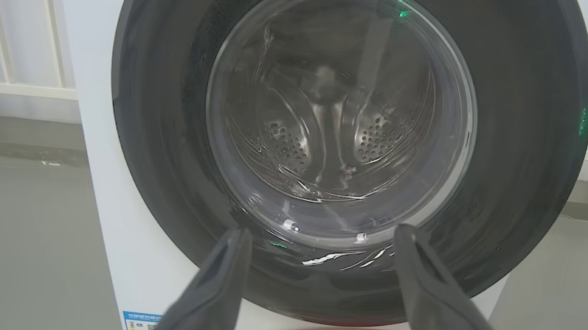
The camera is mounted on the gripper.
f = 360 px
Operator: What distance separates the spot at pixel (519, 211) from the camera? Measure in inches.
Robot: 16.0 in
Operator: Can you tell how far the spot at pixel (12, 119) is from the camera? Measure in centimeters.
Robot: 159.6 cm
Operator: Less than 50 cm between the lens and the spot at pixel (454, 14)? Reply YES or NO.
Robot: YES
